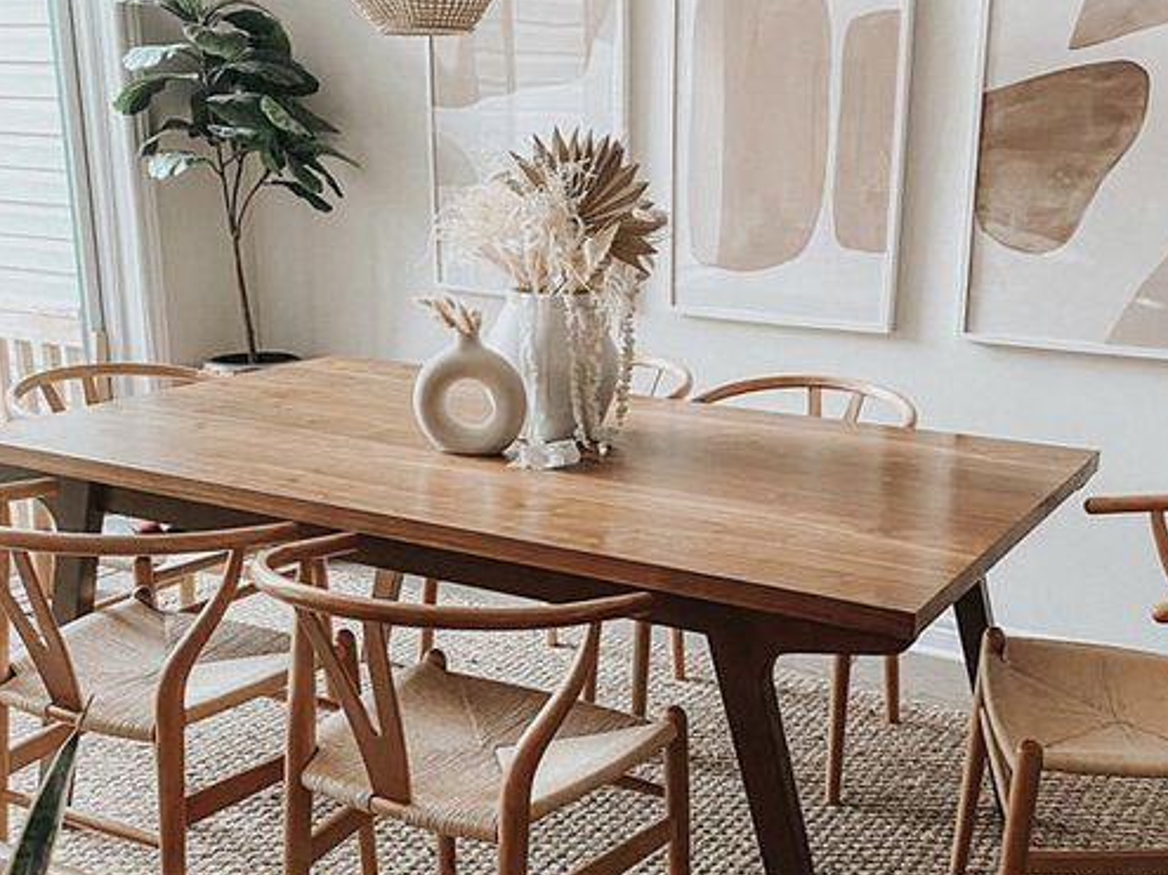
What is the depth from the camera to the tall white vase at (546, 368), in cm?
258.4
